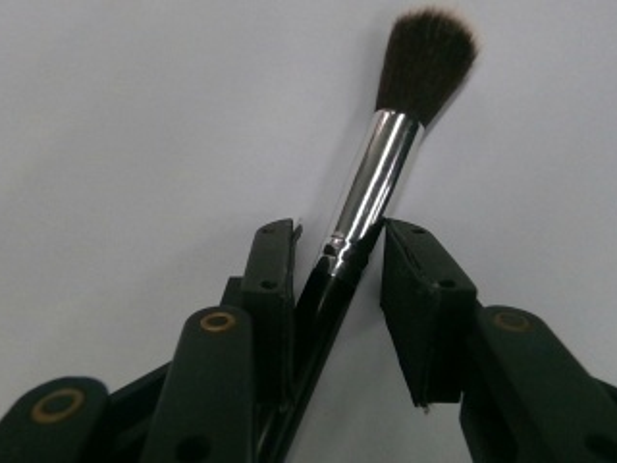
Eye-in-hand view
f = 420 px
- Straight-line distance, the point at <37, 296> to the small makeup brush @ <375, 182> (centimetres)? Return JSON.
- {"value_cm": 9.2}
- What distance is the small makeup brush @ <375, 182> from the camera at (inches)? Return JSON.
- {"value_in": 3.7}
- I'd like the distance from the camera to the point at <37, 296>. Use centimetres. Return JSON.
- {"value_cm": 10.8}
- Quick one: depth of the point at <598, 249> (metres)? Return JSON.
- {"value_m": 0.113}
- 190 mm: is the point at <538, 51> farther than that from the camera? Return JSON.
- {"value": false}
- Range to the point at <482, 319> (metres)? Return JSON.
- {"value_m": 0.069}
